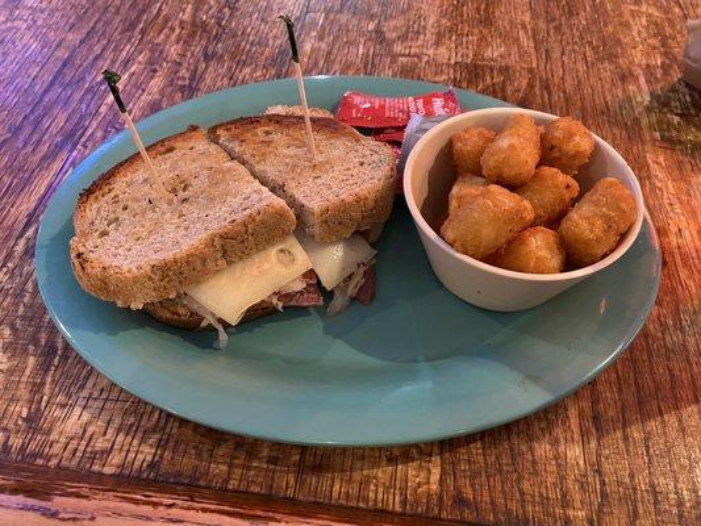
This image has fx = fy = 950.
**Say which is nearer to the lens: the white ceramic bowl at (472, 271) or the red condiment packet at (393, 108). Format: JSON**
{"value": "white ceramic bowl"}

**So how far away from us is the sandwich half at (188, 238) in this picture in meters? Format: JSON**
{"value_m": 0.451}

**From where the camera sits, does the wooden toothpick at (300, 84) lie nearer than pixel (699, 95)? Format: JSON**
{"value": true}

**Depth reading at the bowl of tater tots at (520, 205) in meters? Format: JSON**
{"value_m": 0.421}

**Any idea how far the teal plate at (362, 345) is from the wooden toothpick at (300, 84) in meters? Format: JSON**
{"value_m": 0.128}

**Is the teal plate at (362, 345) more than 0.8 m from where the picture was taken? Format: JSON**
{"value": false}

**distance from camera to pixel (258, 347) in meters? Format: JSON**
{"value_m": 0.452}

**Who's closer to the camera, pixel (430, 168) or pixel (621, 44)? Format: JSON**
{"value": "pixel (430, 168)"}

